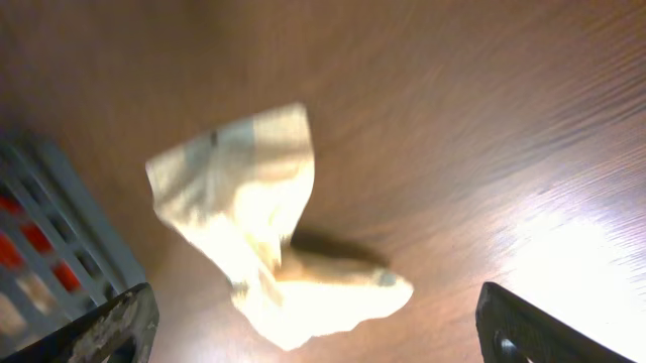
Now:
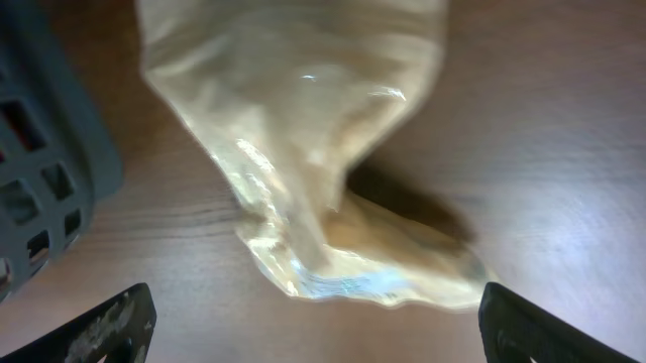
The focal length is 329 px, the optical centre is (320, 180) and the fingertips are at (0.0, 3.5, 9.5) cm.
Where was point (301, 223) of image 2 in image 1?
[264, 278]
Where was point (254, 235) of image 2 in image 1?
[243, 298]
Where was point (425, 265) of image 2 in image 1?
[347, 286]
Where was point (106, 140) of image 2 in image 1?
[134, 261]
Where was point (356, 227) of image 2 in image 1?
[295, 270]
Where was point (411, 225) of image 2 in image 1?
[336, 263]
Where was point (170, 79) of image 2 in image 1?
[172, 212]
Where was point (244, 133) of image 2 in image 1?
[217, 230]
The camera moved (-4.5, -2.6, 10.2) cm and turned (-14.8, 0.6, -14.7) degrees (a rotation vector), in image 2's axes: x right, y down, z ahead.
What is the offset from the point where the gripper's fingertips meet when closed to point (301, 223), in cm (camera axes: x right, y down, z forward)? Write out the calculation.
Same point in image 1: (264, 278)
Lens distortion: small
With the camera's turn undone = (264, 278) rotated by (14.8, -0.6, 14.7) degrees = (251, 174)
Disparity in x = 251 - 301 = -50 px
Pixels from centre = 251 - 320 = -69 px
Depth = (focal length × move right - pixels from centre × move ahead) / disparity = (329 × (-4.5) - (-69) × 10.2) / (-50) = (-1480.5 - (-703.8)) / (-50) = -776.7 / (-50) = 15.5 cm
Right of the camera = (x - centre x) × depth / focal length = (301 - 320) × 15.5 / 329 = -0.9 cm
Down from the camera = (y - centre y) × depth / focal length = (223 - 180) × 15.5 / 329 = 2.0 cm
Offset = (right, down, depth) - fingertips = (-0.9, 2.0, 15.5) - (0.0, 3.5, 9.5) = (-0.9, -1.5, 6.0) cm
Would closing now pinch that exact spot? no
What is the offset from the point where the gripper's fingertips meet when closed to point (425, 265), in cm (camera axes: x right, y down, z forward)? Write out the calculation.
Same point in image 1: (347, 286)
Lens distortion: small
With the camera's turn undone = (347, 286) rotated by (14.8, -0.6, 14.7) degrees = (326, 201)
Disparity in x = 326 - 425 = -99 px
Pixels from centre = 326 - 320 = 6 px
Depth = (focal length × move right - pixels from centre × move ahead) / disparity = (329 × (-4.5) - 6 × 10.2) / (-99) = (-1480.5 - 61.2) / (-99) = -1541.7 / (-99) = 15.6 cm
Right of the camera = (x - centre x) × depth / focal length = (425 - 320) × 15.6 / 329 = 5.0 cm
Down from the camera = (y - centre y) × depth / focal length = (265 - 180) × 15.6 / 329 = 4.0 cm
Offset = (right, down, depth) - fingertips = (5.0, 4.0, 15.6) - (0.0, 3.5, 9.5) = (5.0, 0.5, 6.1) cm
Would closing now pinch that exact spot? no
